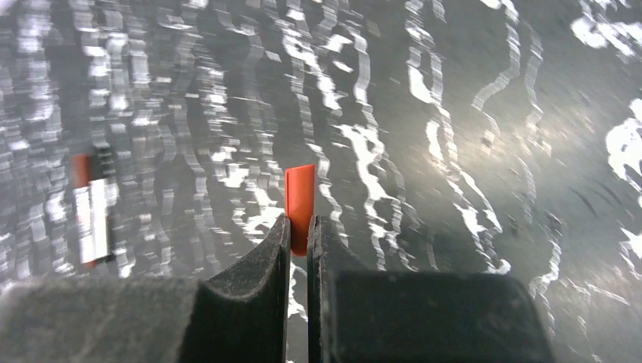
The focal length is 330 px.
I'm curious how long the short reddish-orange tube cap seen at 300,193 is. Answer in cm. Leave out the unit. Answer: 3.9
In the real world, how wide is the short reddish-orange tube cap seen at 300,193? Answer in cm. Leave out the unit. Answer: 1.3
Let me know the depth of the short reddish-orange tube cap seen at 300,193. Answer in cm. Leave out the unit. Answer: 14.1
